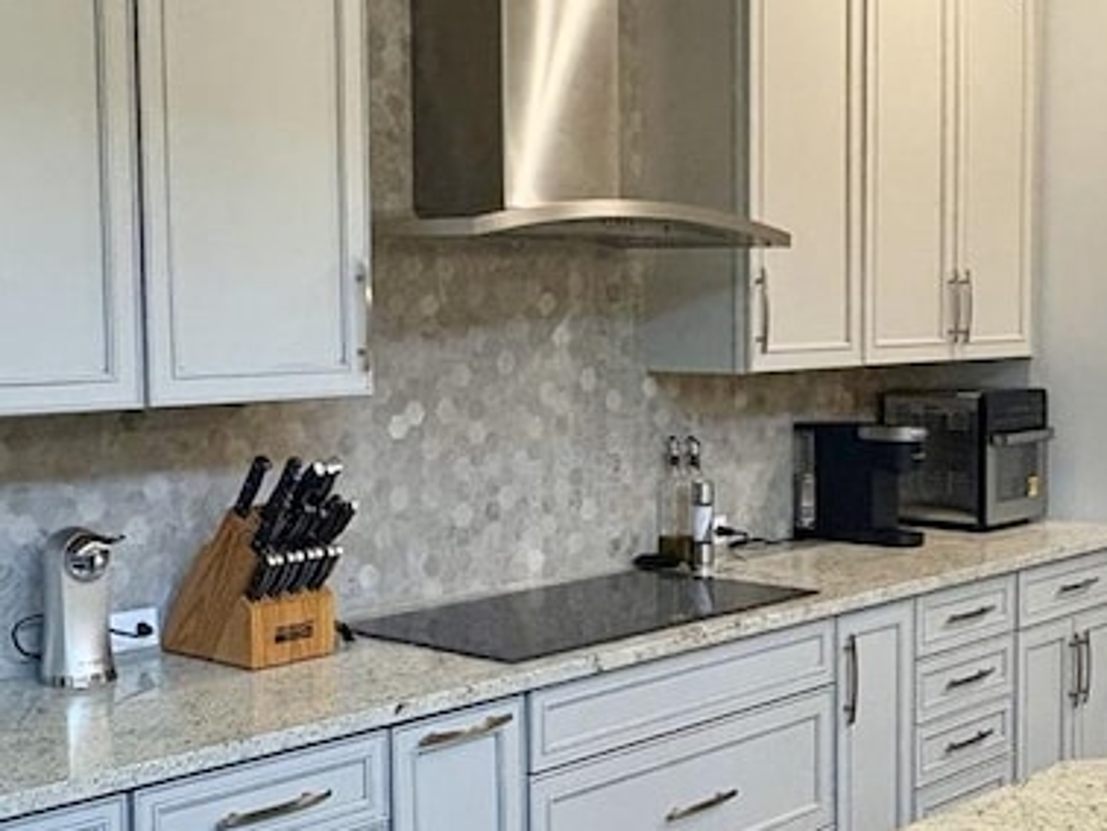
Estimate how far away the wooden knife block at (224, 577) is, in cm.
279.1
